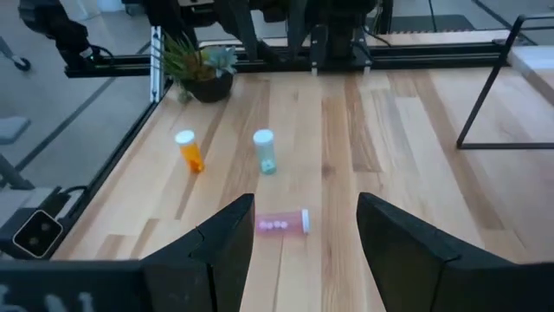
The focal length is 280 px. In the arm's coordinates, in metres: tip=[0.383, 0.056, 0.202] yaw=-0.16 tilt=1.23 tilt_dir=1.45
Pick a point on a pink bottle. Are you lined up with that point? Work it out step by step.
Pink bottle: at (286, 222)
Where the gripper would land if it went straight down: below the picture
Gap right in the picture: about -0.024 m
Gap up in the picture: about 0.138 m
Picture right, in the arm's axes = (cos(yaw), sin(yaw)) = (cos(-0.16), sin(-0.16)) = (0.987, -0.159)
Picture up, in the arm's axes = (-sin(yaw), cos(yaw)) = (0.159, 0.987)
Move = gap right * picture right + gap up * picture up = -0.024 * (0.987, -0.159) + 0.138 * (0.159, 0.987) = (-0.002, 0.140) m
New position = tip + move = (0.383, 0.056) + (-0.002, 0.140) = (0.381, 0.196) m
Length of the move = sqrt((-0.002)^2 + 0.140^2) = 0.140 m
Lined up (within 0.02 m)? 0.140 >= 0.02, so no
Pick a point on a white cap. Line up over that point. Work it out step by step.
White cap: at (185, 135)
Where the gripper would land if it went straight down: below the picture
Gap right in the picture: about -0.154 m
Gap up in the picture: about 0.238 m
Picture right, in the arm's axes = (cos(yaw), sin(yaw)) = (cos(-0.16), sin(-0.16)) = (0.987, -0.159)
Picture up, in the arm's axes = (-sin(yaw), cos(yaw)) = (0.159, 0.987)
Move = gap right * picture right + gap up * picture up = -0.154 * (0.987, -0.159) + 0.238 * (0.159, 0.987) = (-0.114, 0.259) m
New position = tip + move = (0.383, 0.056) + (-0.114, 0.259) = (0.269, 0.315) m
Length of the move = sqrt((-0.114)^2 + 0.259^2) = 0.283 m
Lined up before the move (within 0.02 m)? 0.283 >= 0.02, so no
